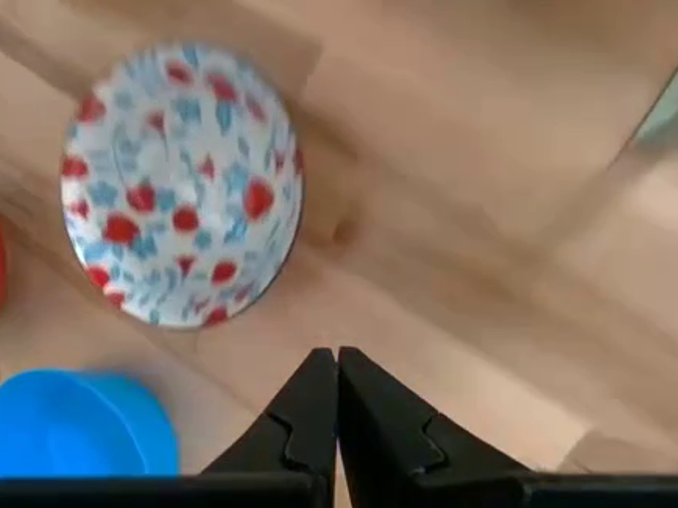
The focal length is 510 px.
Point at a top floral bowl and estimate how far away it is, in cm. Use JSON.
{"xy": [183, 162], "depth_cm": 26.1}
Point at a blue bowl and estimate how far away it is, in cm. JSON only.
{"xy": [72, 423], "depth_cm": 30.8}
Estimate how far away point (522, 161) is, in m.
0.219
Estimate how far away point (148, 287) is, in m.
0.242
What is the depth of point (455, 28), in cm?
22.3
